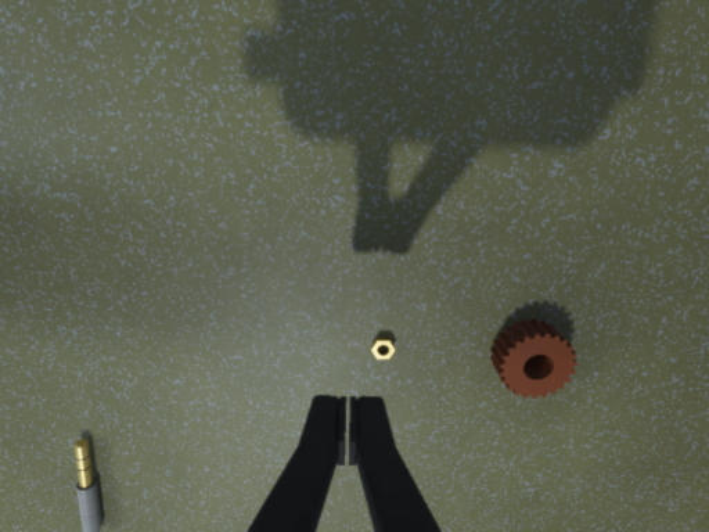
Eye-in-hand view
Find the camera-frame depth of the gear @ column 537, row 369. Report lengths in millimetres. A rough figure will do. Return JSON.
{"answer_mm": 188}
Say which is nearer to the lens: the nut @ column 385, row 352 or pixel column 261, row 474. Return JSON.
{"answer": "nut @ column 385, row 352"}
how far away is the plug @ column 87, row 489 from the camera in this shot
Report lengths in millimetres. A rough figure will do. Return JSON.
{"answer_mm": 219}
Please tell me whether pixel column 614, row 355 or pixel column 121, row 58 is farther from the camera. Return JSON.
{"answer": "pixel column 614, row 355"}
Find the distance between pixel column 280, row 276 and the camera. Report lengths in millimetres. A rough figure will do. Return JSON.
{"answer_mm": 182}
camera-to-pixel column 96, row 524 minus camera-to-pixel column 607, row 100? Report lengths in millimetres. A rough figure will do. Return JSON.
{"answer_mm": 76}
